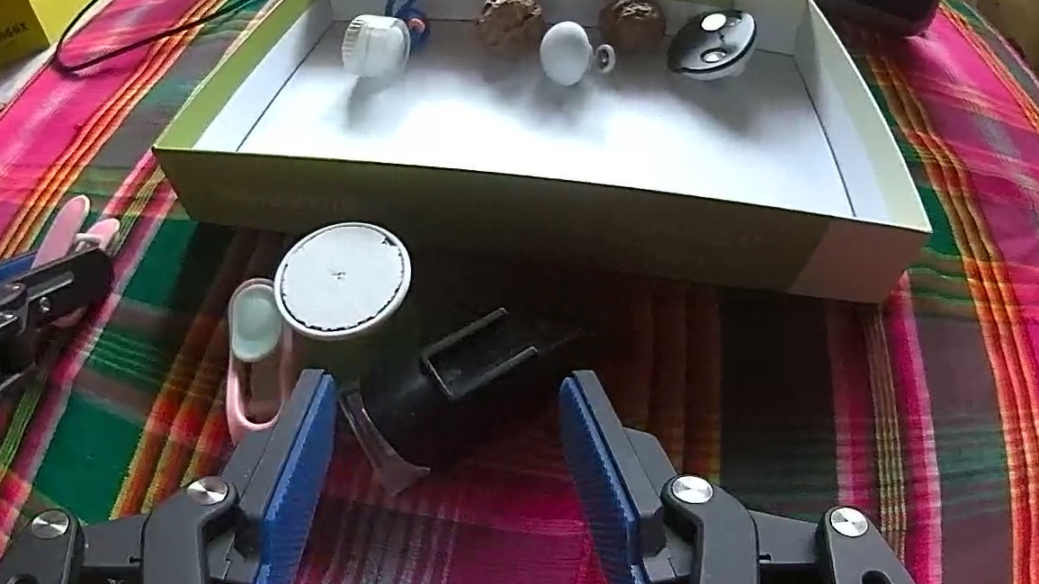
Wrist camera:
- In screen terms, is the white ball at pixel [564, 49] up or down from the white lid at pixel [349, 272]?
- Up
- So the gripper opens to 2 centimeters. Is the white lid narrow enough for it? True or false?
- False
- Taking the white lid as the reference point, is the white ball to the right or to the left in the picture?
- Right
- versus the white ball, is the white lid farther or closer in camera depth?
- Closer
